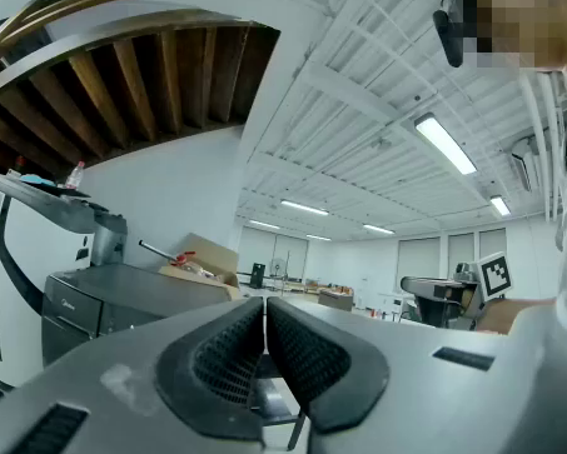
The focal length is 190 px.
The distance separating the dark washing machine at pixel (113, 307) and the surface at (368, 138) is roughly 252cm.
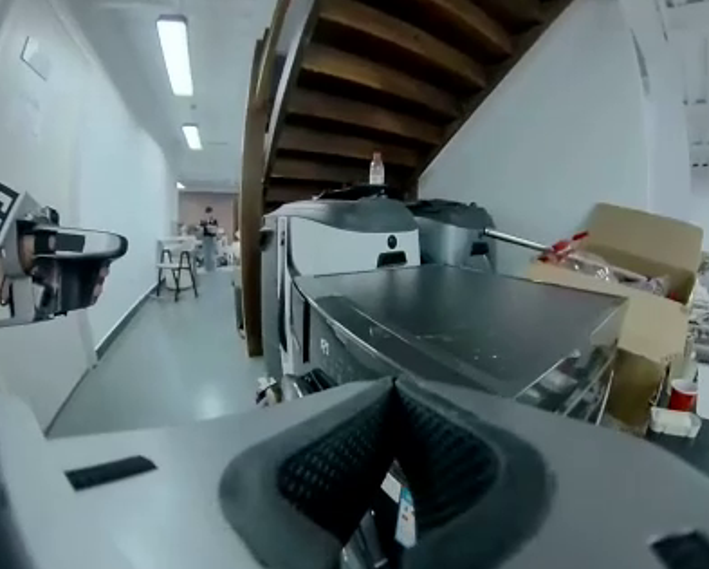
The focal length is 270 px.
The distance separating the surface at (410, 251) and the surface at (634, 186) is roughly 118cm.
